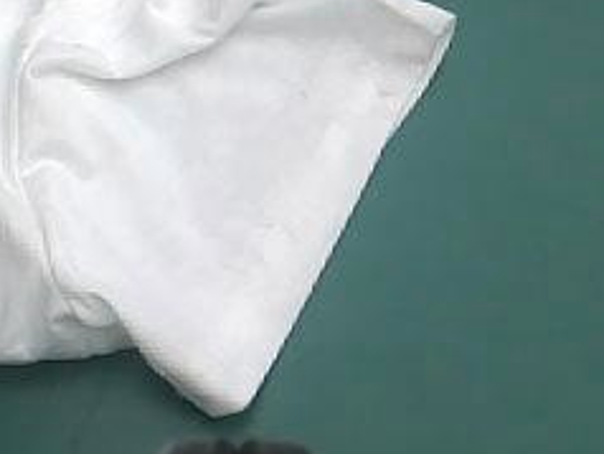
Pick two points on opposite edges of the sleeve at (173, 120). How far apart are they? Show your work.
Physical span: about 12.9 cm
Edges: (46, 45), (343, 221)
Apparent span = sqrt((343 - 46)^2 + (221 - 45)^2) = 345 px
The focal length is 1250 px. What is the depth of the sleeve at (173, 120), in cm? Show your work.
Depth = focal length * physical span / apparent span = 1250 * 12.9 / 345 = 46.7 cm
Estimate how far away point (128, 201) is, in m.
0.455
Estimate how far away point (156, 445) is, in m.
0.420
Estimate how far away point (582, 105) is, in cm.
47.7
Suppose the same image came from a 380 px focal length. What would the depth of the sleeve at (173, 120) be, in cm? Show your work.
Depth = focal length * physical span / apparent span = 380 * 12.9 / 345 = 14.2 cm
